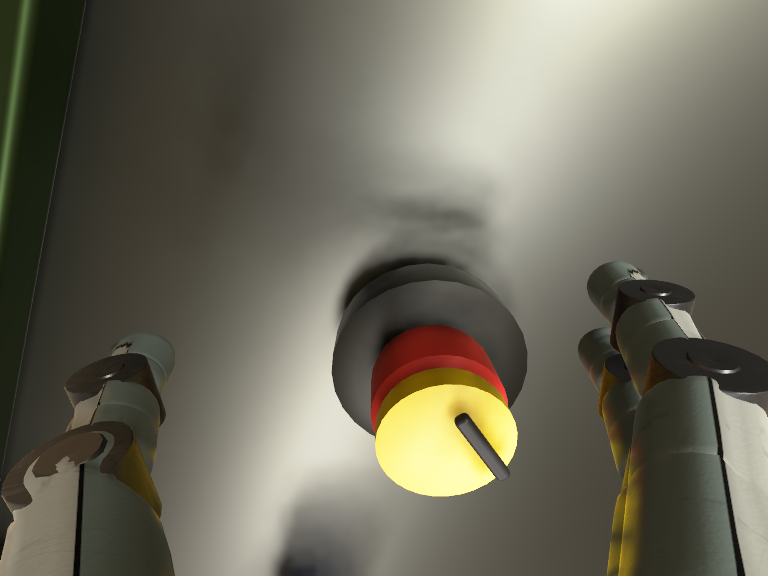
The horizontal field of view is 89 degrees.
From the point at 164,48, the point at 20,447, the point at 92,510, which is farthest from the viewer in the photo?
the point at 20,447

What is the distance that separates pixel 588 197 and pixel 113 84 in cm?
23.9

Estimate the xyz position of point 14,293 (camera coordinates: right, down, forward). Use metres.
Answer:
(-0.189, 0.003, 0.200)

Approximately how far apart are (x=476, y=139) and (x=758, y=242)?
0.558 feet

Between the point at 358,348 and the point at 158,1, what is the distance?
0.179 meters

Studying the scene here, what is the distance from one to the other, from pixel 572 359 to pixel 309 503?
0.679ft

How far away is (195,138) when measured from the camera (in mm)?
191

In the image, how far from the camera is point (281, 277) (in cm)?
21.8

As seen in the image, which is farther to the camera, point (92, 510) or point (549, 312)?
point (549, 312)

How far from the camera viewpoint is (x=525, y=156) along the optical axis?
0.197 metres

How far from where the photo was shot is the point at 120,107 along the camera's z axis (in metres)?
0.185

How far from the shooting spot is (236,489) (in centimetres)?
27.5

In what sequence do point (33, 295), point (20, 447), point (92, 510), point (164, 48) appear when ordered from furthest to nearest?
point (20, 447) > point (33, 295) > point (164, 48) > point (92, 510)

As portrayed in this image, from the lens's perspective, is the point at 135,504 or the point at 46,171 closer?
the point at 135,504

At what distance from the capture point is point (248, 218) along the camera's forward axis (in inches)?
8.10

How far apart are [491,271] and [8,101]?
0.753 ft

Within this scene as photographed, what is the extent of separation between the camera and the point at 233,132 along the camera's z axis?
19.0 cm

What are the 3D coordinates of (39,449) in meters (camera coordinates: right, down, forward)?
(-0.066, 0.031, 0.075)

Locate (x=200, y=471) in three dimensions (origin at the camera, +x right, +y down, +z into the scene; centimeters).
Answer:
(-12.6, 12.6, 26.9)

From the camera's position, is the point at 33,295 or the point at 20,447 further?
the point at 20,447

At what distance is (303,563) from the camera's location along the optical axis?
0.305 metres

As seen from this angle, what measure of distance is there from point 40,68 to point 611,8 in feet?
0.803

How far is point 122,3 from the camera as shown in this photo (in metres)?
0.170
